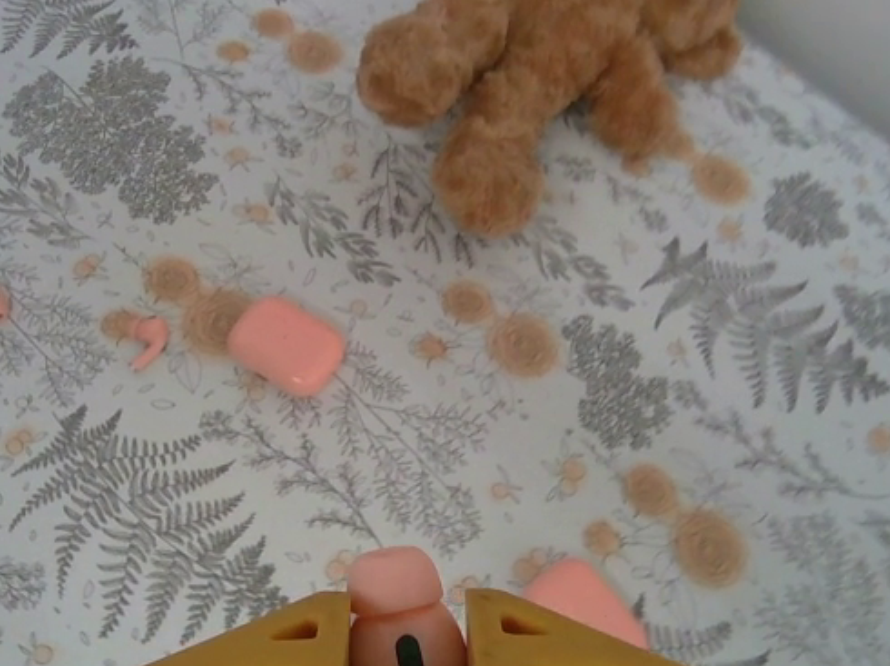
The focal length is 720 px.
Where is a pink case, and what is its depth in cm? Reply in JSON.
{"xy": [280, 342], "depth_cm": 38.3}
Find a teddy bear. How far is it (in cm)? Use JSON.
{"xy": [562, 20], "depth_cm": 43.3}
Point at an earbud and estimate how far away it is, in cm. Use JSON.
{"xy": [409, 656], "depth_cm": 8.6}
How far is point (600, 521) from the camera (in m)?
0.376
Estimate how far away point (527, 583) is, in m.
0.360
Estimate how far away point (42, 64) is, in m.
0.480
